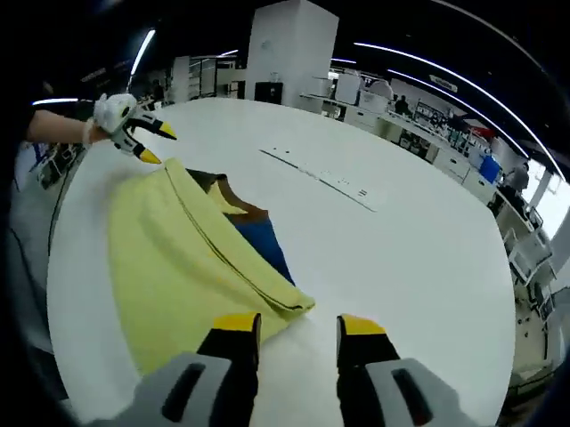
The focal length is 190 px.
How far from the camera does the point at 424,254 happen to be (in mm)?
243

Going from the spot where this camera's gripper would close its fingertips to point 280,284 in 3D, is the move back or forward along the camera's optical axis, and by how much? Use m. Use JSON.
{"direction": "forward", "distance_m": 0.044}

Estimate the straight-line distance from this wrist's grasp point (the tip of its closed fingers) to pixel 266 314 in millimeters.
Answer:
50

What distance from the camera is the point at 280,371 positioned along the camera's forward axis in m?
0.122

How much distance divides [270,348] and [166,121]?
39.66 inches

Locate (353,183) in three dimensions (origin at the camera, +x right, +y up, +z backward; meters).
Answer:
(0.114, 0.086, -0.356)

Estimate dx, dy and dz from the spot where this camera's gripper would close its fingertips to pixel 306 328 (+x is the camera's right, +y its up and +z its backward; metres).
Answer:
(-0.001, -0.038, -0.026)

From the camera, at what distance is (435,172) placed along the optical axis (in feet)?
1.918

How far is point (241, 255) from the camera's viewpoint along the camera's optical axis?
0.191 metres

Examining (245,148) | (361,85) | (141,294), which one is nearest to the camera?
(141,294)

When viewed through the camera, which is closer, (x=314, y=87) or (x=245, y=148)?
(x=245, y=148)

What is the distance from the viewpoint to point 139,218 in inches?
8.13

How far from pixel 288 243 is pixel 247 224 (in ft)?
0.182

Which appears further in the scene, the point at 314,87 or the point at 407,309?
the point at 314,87

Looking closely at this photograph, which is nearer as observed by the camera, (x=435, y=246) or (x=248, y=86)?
(x=435, y=246)

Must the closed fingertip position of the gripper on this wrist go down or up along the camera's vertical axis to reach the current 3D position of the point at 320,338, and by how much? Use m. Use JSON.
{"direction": "down", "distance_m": 0.046}

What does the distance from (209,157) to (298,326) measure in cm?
37.8

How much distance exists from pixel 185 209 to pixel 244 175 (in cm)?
12.9

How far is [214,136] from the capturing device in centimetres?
47.2

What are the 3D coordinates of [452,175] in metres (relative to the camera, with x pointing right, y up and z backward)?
(1.634, 0.535, -1.395)

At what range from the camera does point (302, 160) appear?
396 millimetres

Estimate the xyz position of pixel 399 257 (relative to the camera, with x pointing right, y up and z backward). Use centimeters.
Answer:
(14.5, -4.3, -23.2)

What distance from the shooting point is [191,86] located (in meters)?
3.793

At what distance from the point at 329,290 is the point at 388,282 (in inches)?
3.08

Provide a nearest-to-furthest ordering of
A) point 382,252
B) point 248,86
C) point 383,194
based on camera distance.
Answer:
point 382,252, point 383,194, point 248,86

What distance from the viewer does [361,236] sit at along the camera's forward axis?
9.90 inches

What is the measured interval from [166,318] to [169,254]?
0.252 ft
